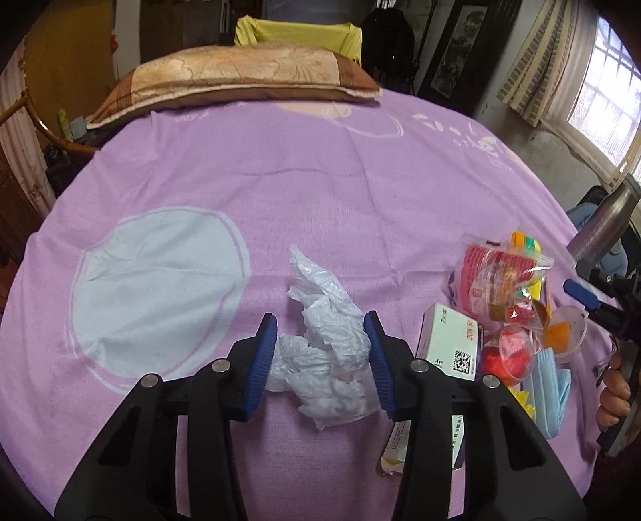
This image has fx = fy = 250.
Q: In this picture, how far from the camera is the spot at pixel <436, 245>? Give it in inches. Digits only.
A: 8.4
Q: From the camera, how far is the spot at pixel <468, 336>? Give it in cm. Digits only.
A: 13.4
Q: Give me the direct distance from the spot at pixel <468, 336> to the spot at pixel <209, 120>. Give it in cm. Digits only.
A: 41.8
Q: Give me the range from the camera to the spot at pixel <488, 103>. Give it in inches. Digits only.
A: 47.7
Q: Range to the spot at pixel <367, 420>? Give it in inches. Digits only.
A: 4.6
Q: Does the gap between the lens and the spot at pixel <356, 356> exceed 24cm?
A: No
